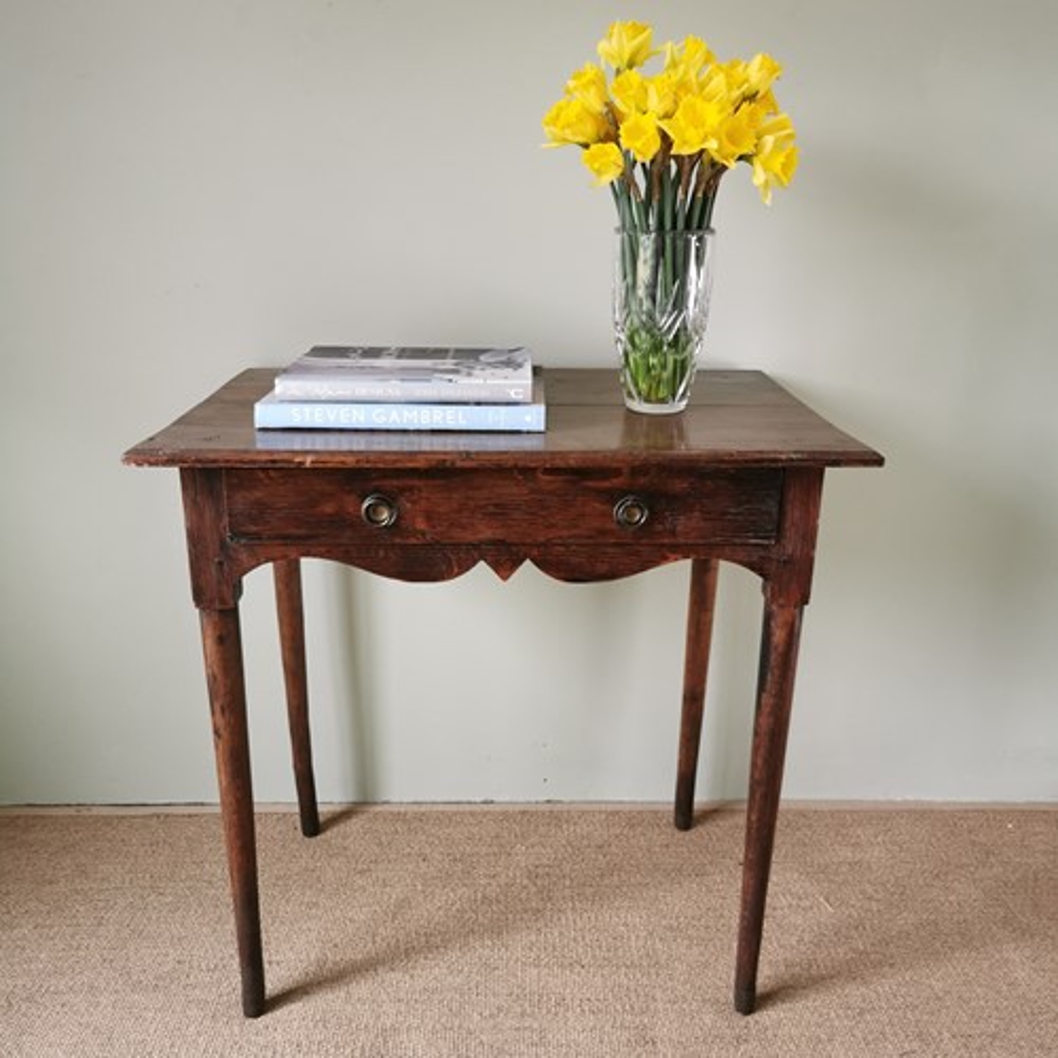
1. Please give distance of the table top at pixel (568, 439) from the blue book at pixel (403, 415).
about 0.2m
2. Along the viewing direction, how far away is the blue book at pixel (403, 415)?
about 1.7m
3. How far back from the lens is the table top at pixel (568, 439)?
about 1.7m
4. Compare the depth of the bunch of daffodil at pixel (673, 128) and the point at (233, 331); which is closer to the camera?
the bunch of daffodil at pixel (673, 128)
